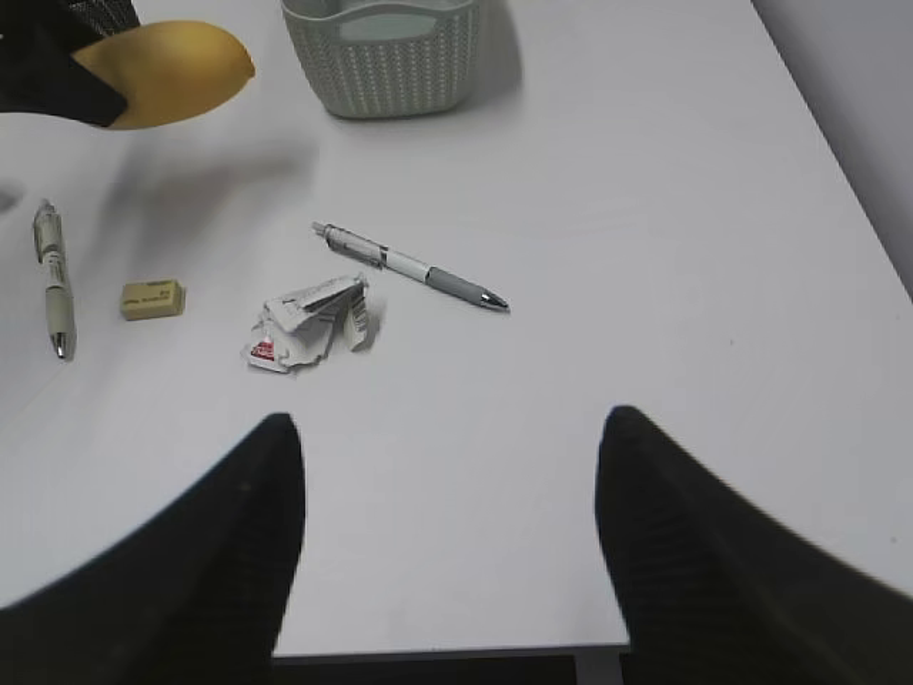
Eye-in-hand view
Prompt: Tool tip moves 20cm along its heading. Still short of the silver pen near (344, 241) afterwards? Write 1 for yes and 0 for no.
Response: 1

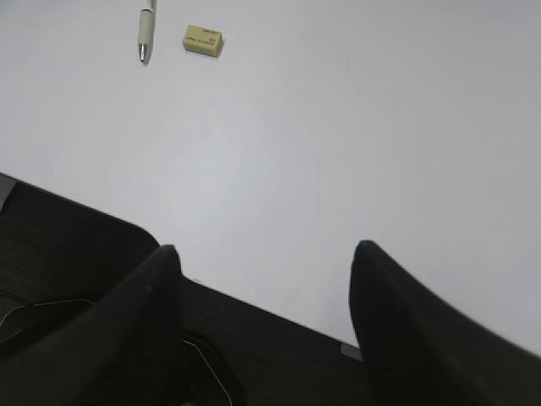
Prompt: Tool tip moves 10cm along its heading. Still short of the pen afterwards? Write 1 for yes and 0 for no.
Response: 1

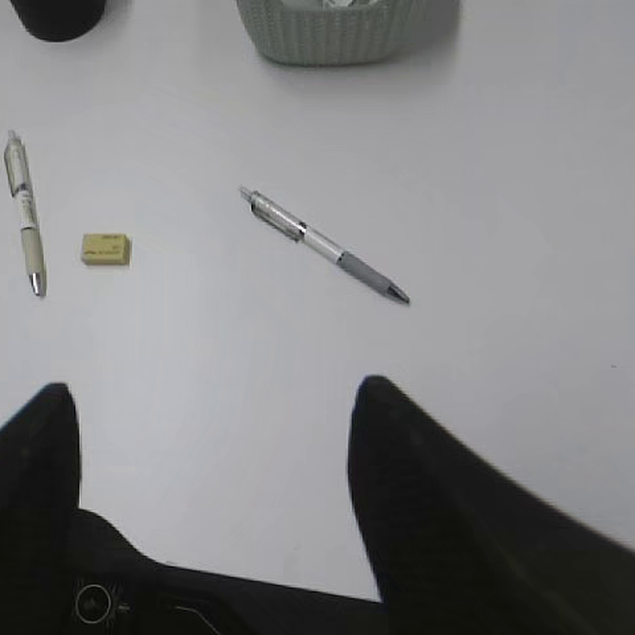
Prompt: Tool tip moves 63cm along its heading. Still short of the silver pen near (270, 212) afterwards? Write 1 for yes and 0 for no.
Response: 0

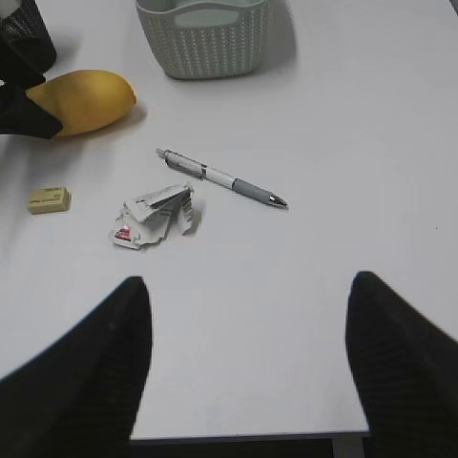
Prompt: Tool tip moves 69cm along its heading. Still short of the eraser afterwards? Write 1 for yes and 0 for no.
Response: 0

